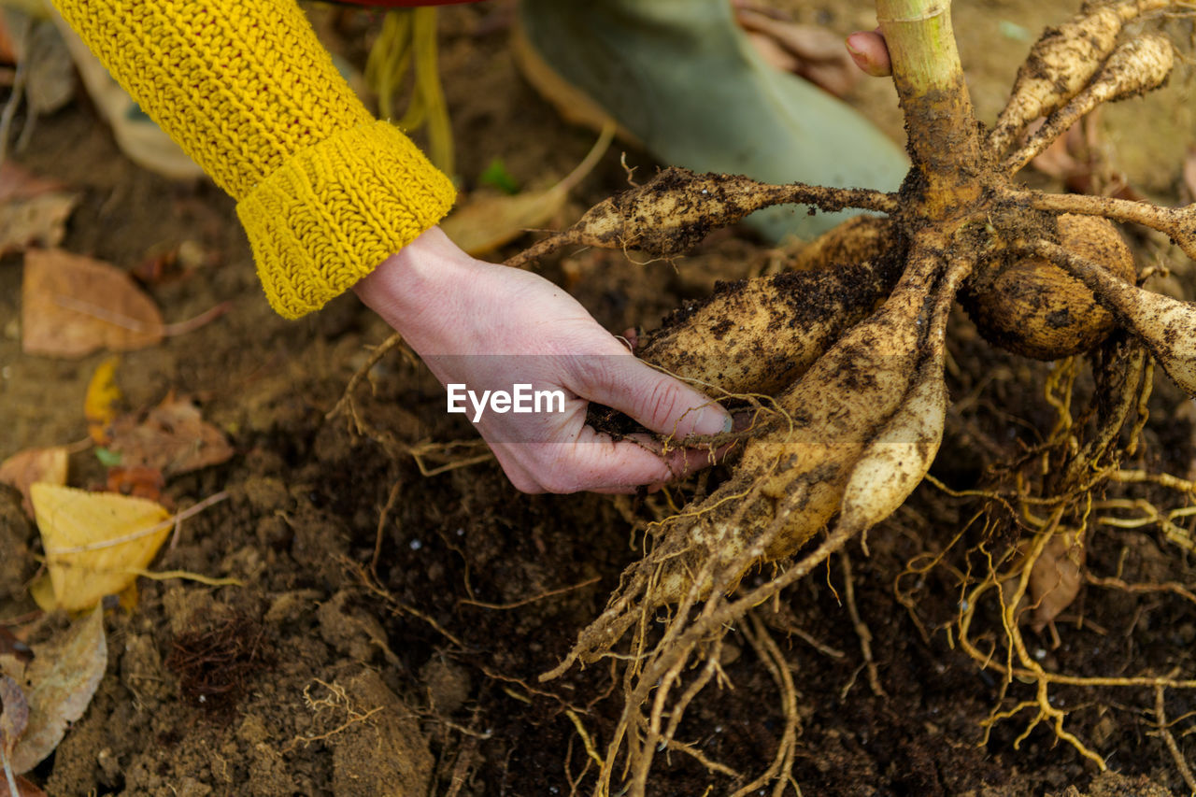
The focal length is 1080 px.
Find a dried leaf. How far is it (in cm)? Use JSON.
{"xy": [82, 306], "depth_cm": 55.4}
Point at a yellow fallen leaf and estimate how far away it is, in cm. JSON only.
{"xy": [515, 209], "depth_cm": 55.7}
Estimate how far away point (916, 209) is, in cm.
39.8
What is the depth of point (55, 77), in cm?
64.9
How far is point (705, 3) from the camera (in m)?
0.58
